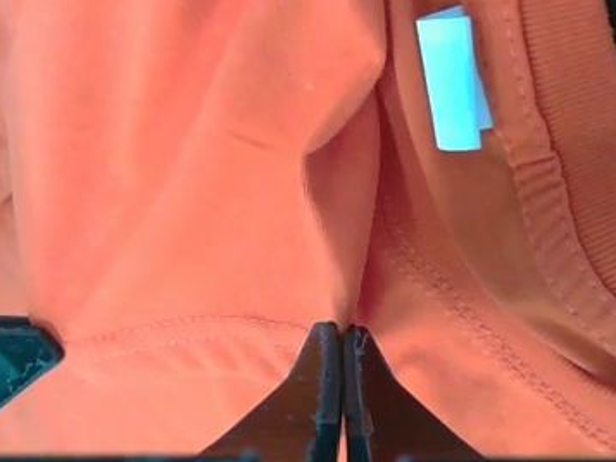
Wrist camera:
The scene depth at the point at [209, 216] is 17.4 centimeters.
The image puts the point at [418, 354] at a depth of 17.5 centimeters.
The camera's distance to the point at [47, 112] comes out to 18.6 centimeters.
